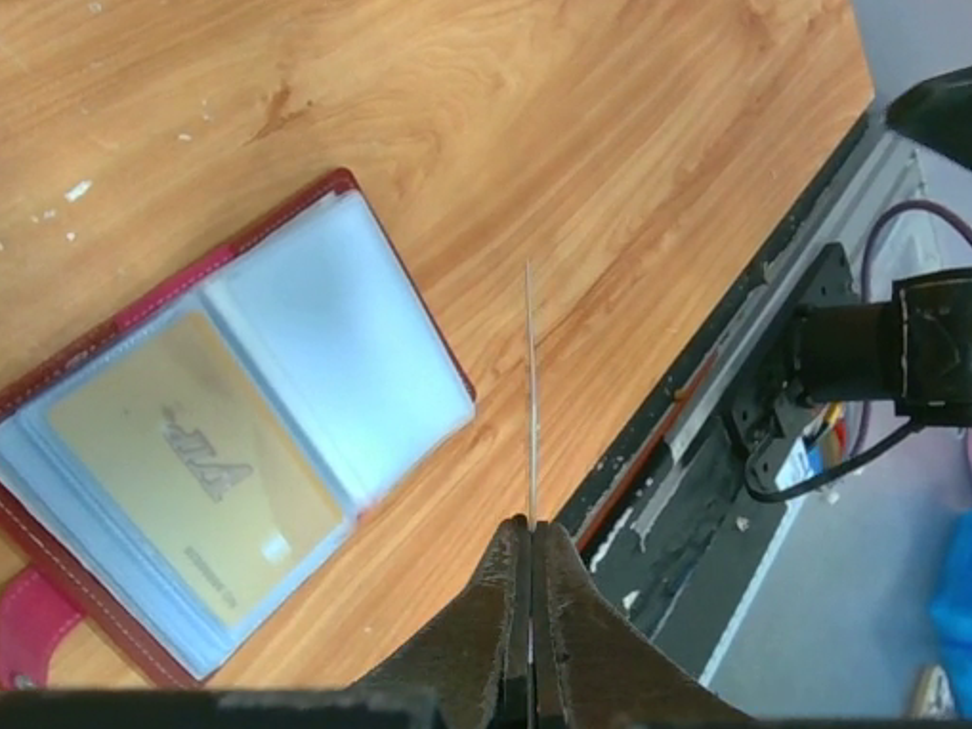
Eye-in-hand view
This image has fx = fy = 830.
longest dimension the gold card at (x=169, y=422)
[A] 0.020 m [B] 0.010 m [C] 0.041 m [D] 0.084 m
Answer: D
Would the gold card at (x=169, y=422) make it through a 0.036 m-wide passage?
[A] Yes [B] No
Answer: B
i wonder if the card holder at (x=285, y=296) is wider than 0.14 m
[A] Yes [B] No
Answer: B
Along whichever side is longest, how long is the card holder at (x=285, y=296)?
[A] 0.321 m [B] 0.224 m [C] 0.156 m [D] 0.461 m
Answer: C
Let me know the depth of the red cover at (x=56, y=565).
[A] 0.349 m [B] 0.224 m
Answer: B
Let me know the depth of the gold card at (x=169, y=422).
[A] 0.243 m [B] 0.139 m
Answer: A
